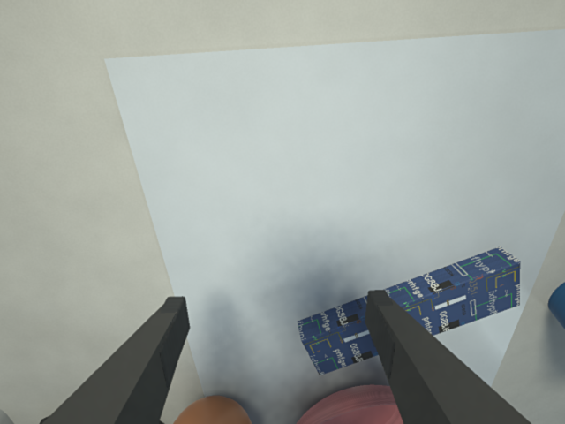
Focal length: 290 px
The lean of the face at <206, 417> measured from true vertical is 7°.
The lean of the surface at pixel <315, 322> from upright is 0°.
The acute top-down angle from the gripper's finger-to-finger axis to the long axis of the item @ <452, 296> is 20°.
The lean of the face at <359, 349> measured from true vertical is 90°.
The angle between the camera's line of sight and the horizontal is 63°.
